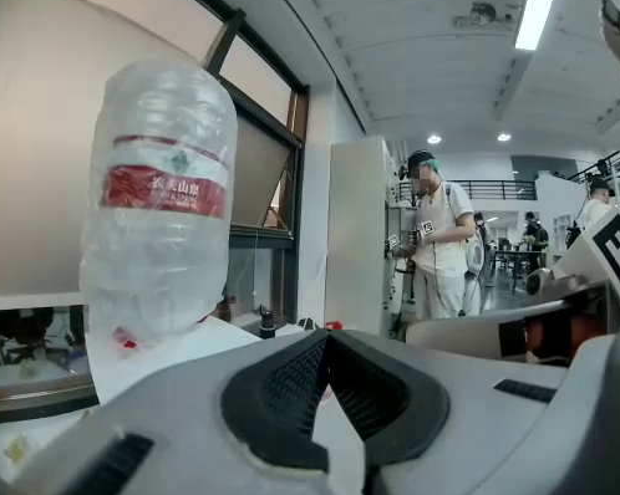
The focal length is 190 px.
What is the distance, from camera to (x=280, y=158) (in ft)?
4.697

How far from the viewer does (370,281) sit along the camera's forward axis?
123.1 cm

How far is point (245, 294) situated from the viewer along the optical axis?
1.425m

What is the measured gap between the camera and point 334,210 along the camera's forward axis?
1372 mm

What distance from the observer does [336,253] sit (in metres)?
1.352

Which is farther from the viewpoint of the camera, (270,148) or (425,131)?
(425,131)

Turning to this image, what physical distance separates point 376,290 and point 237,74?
1.763 meters

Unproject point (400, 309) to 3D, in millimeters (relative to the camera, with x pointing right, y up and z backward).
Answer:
(1118, -788, -2146)

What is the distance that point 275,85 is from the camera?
1276mm

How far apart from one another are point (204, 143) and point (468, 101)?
2.891m

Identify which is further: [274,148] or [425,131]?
[425,131]

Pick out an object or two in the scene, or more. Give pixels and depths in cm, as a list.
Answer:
- bottle (159, 220): 21.4 cm

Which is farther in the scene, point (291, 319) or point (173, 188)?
point (291, 319)

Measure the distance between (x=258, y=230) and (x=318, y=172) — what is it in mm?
688

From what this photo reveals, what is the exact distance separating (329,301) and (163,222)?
50.22 inches

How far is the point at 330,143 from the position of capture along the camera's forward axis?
140.1 cm

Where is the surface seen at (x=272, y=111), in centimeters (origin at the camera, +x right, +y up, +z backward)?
(-32.3, 108.7, -128.9)

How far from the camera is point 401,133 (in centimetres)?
219.2
